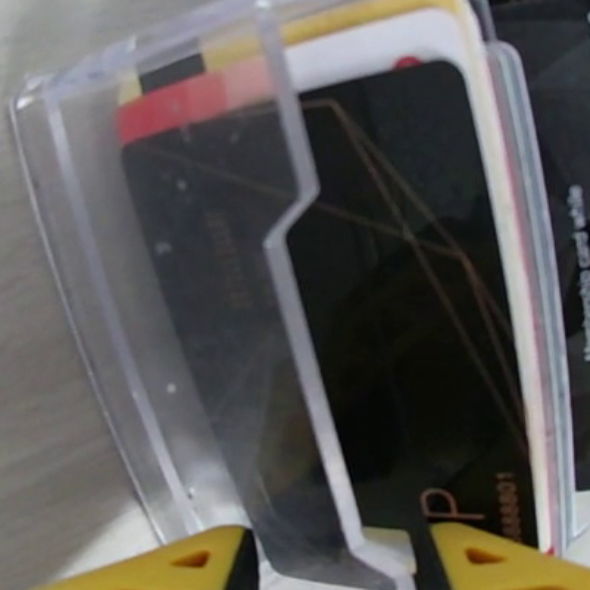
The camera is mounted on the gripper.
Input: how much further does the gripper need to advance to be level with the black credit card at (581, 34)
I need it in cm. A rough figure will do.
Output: 3 cm
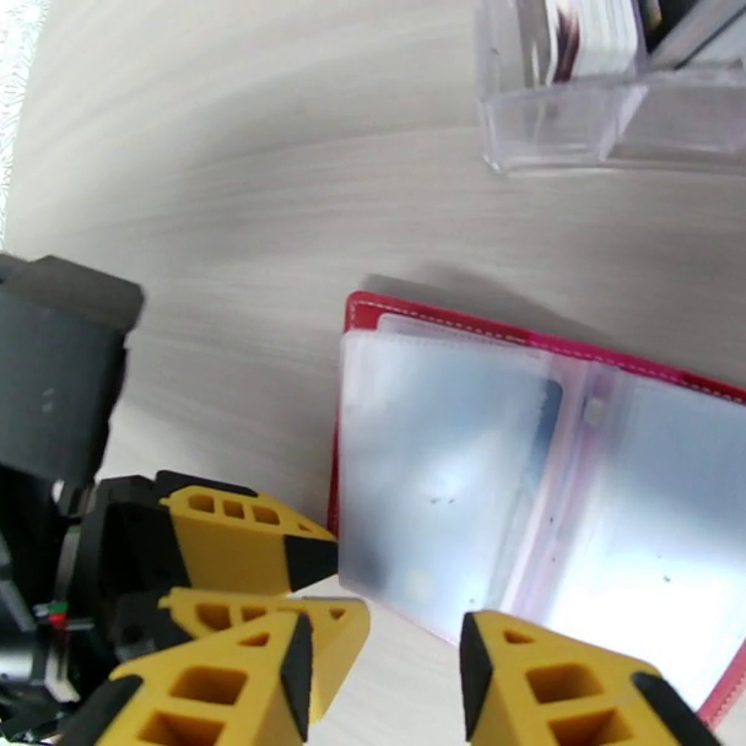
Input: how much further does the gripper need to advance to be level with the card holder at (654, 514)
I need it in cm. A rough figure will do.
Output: 3 cm
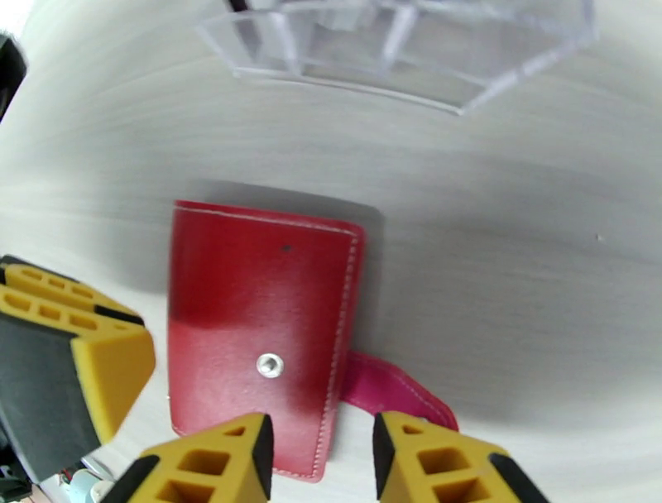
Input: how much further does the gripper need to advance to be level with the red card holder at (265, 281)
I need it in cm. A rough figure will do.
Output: 4 cm
